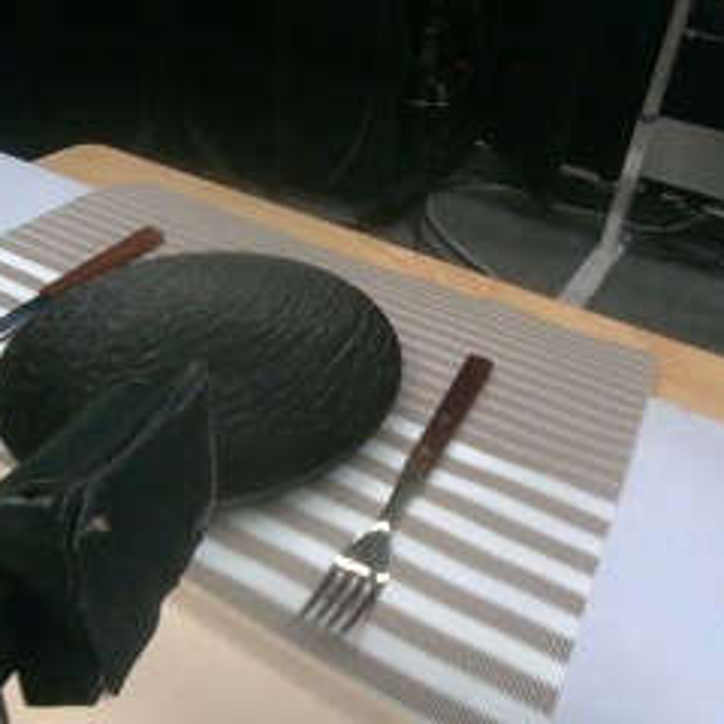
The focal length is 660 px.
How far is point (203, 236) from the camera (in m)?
0.495
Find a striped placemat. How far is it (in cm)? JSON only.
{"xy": [460, 647], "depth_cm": 26.5}
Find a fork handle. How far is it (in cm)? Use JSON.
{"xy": [478, 369], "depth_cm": 38.8}
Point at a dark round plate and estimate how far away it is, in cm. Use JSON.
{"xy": [291, 339], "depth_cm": 38.8}
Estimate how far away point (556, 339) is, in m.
0.441
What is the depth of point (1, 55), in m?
1.150
